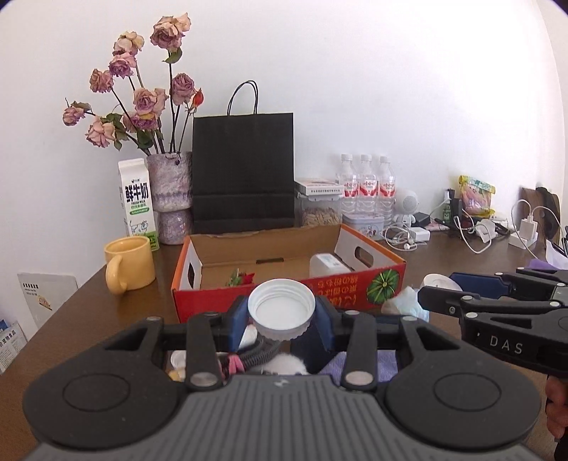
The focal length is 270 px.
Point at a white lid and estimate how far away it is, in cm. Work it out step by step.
Location: (280, 304)
Opposite edges: (281, 278), (281, 340)
Span in pixels = 340 - 278 = 62 px
Real span ≈ 3.4 cm
Depth = focal length × real span / span in pixels = 270 × 3.4 / 62 = 14.8 cm
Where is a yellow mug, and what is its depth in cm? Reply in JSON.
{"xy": [129, 260], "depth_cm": 41.3}
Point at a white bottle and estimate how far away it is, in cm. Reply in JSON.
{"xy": [367, 178], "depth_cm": 73.4}
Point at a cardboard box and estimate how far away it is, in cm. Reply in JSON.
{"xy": [279, 253], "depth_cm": 56.1}
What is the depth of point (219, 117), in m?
0.600
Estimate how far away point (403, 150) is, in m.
0.760
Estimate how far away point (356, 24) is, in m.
0.623
